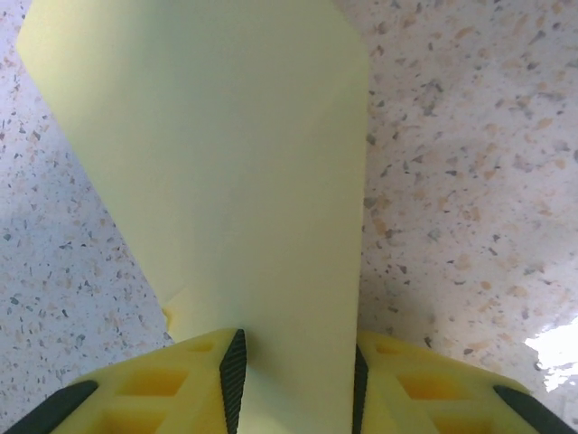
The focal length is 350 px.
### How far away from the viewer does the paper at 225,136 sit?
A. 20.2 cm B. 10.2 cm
B. 10.2 cm

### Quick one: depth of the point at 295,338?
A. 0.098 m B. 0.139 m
A. 0.098 m

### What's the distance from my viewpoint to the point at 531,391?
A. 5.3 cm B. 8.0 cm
B. 8.0 cm

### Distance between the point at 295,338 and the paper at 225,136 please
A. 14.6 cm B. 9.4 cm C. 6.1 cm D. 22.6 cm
C. 6.1 cm

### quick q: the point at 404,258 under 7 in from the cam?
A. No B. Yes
B. Yes

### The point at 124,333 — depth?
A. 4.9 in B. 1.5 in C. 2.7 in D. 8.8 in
A. 4.9 in

